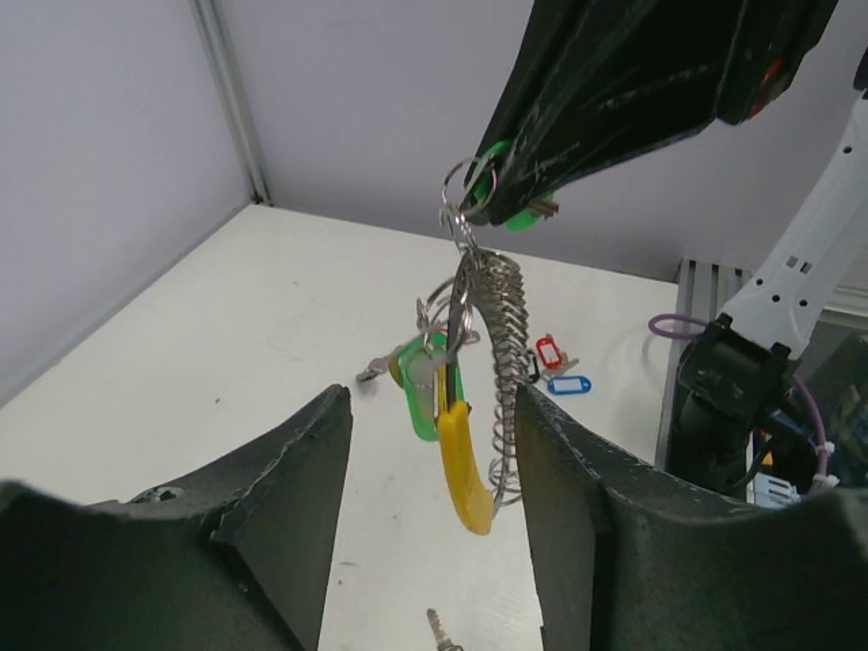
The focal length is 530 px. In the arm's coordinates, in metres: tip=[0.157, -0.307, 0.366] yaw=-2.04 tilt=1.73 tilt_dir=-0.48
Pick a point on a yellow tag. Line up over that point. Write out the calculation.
Yellow tag: at (471, 501)
Where the gripper would land: (439, 452)
Gap right in the picture ~ 0.009 m
Gap up in the picture ~ 0.001 m
Picture right, in the arm's axes = (cos(yaw), sin(yaw)) = (cos(-2.04), sin(-2.04)) = (-0.452, -0.892)
Picture up, in the arm's axes = (-sin(yaw), cos(yaw)) = (0.892, -0.452)
Move = gap right * picture right + gap up * picture up = 0.009 * (-0.452, -0.892) + 0.001 * (0.892, -0.452) = (-0.003, -0.008) m
Goal = tip + move = (0.157, -0.307) + (-0.003, -0.008) = (0.154, -0.315) m
Distance to move = sqrt((-0.003)**2 + (-0.008)**2) = 0.009 m
Lined up already (within 0.02 m)? 0.009 < 0.02, so yes
